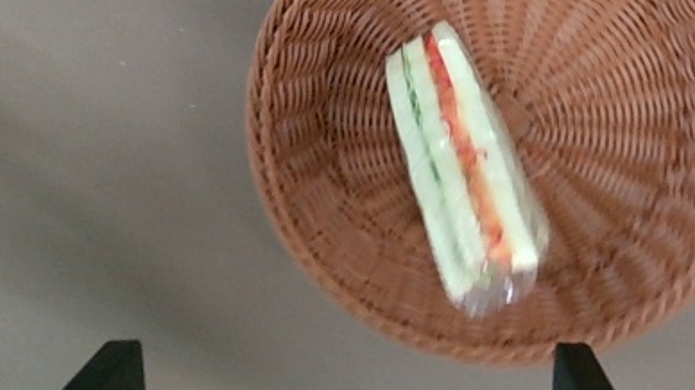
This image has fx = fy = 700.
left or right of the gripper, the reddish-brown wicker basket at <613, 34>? Right.
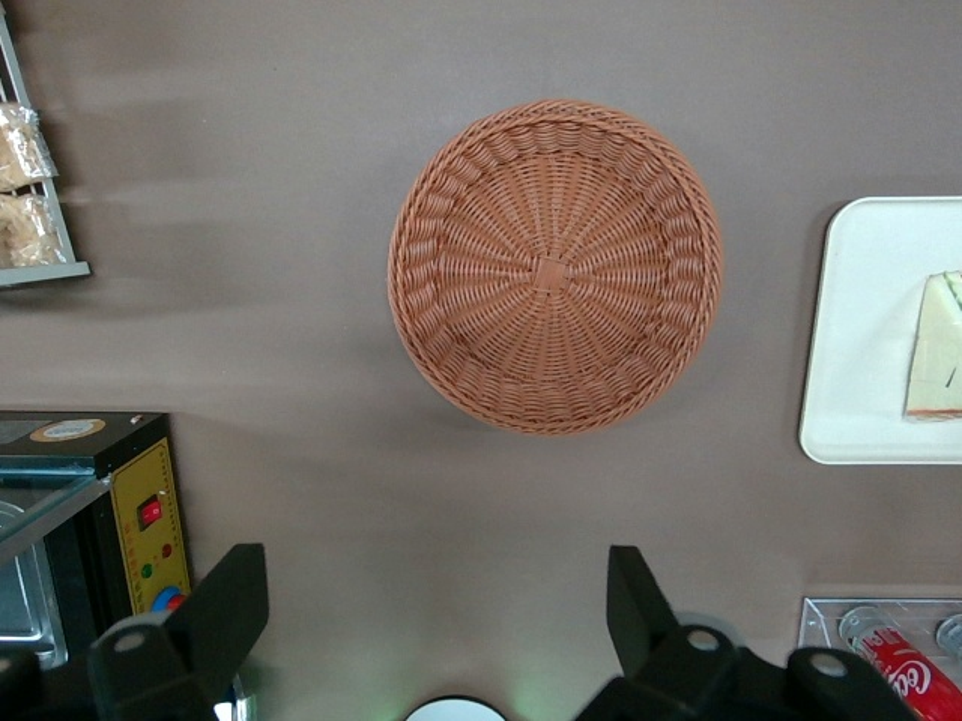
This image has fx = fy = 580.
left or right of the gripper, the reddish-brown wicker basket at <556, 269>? Right.
